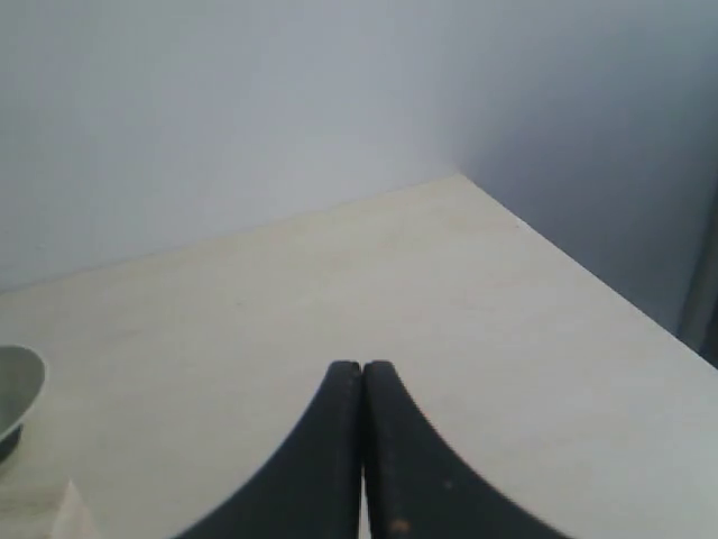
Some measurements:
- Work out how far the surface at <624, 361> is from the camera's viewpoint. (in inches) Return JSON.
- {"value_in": 18.6}
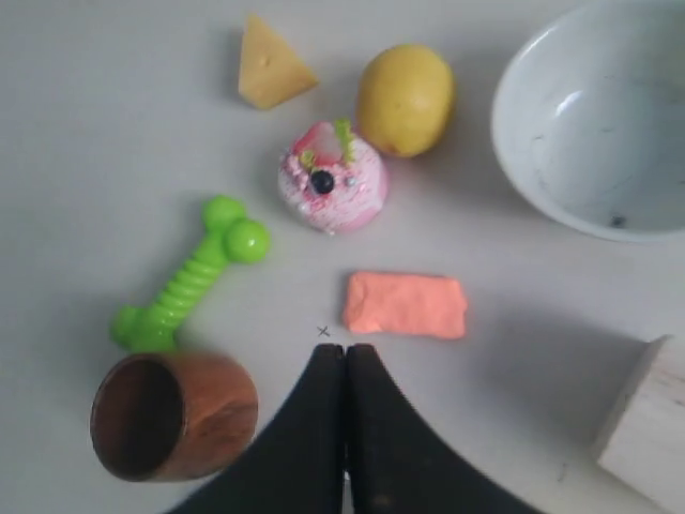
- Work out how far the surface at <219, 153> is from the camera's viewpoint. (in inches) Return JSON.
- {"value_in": 16.7}
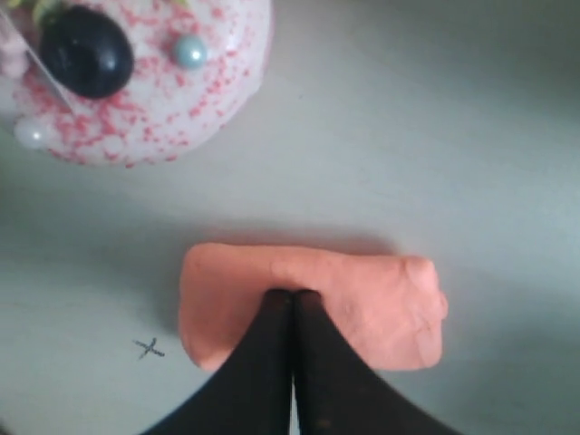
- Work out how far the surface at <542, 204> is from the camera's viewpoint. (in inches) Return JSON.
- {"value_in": 4.9}
